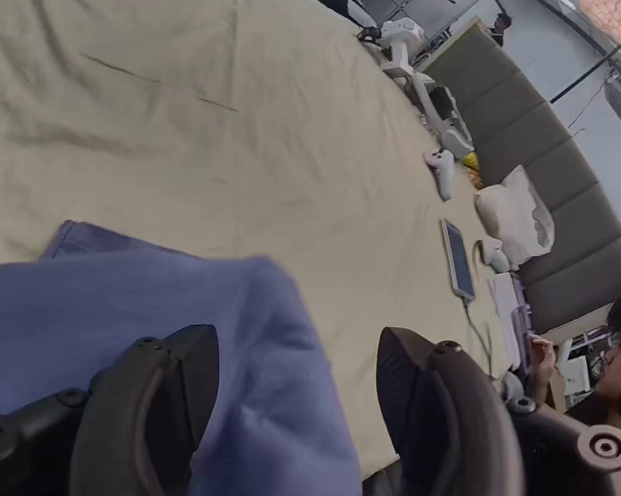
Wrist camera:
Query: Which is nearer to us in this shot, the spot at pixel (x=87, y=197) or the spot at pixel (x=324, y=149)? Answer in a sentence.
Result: The spot at pixel (x=87, y=197) is closer.
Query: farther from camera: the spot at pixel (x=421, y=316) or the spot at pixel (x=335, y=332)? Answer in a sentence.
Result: The more distant is the spot at pixel (x=421, y=316).
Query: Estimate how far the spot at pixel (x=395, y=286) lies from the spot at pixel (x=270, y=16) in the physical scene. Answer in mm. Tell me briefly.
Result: Straight line: 542 mm.
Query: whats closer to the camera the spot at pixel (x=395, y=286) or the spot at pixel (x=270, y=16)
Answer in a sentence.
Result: The spot at pixel (x=395, y=286) is in front.
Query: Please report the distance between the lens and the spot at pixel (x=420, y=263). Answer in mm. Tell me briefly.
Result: Approximately 413 mm.
